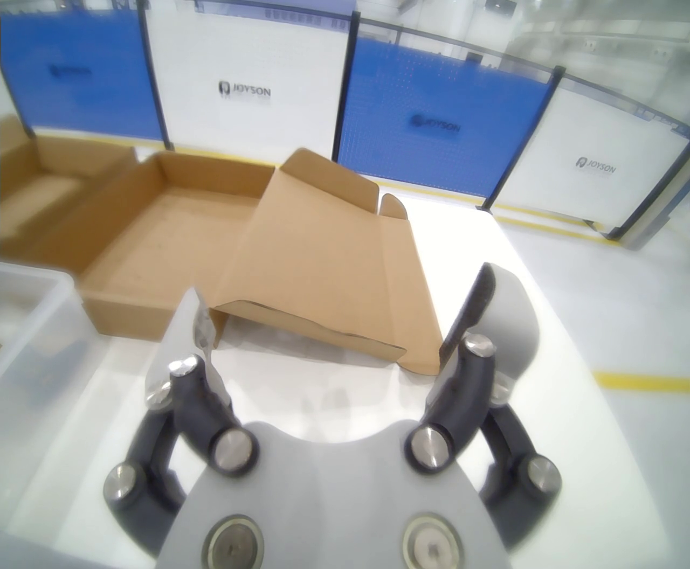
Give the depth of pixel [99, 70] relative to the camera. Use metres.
About 1.880m from the camera.
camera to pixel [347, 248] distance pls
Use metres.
0.385m or so.
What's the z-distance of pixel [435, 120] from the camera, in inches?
Close to 77.9in.
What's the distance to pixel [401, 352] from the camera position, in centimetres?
Approximately 25.8cm.
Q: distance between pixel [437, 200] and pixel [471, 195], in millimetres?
approx 337mm
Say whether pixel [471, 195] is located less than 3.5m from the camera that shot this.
yep
